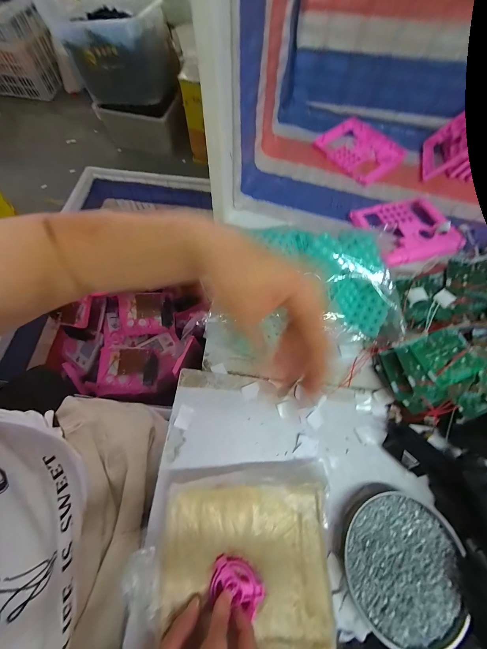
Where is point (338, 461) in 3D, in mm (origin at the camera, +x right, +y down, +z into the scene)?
(128, 186, 316)

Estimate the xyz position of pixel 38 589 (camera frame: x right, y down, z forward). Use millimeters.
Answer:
(-158, 204, 180)

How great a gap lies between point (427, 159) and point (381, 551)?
72.0cm

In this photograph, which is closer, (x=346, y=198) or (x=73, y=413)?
(x=73, y=413)

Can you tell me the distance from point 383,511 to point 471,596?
0.333ft

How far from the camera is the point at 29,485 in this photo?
20.2 centimetres

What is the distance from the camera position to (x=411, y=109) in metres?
0.52

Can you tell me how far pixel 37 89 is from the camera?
170.7 cm

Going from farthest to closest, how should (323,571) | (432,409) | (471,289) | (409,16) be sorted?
(409,16), (471,289), (432,409), (323,571)

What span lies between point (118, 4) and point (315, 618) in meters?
2.47

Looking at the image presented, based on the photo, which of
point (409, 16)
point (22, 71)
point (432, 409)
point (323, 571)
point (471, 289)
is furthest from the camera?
point (22, 71)

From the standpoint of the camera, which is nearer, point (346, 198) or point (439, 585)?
point (439, 585)

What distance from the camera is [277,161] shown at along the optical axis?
20.06 inches

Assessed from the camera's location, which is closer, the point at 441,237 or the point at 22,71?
the point at 441,237

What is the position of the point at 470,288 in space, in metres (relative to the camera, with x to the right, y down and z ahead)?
(0.332, -0.053, 0.342)

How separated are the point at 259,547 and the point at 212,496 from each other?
0.07 m

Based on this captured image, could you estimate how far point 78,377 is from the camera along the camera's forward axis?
2.572 feet

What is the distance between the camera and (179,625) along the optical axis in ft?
0.73

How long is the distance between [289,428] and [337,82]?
0.72 metres

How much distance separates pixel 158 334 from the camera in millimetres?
758

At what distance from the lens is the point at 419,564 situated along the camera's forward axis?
27.1 cm

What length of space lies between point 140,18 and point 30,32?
1060mm

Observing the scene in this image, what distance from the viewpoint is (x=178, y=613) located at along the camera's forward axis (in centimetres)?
23.2
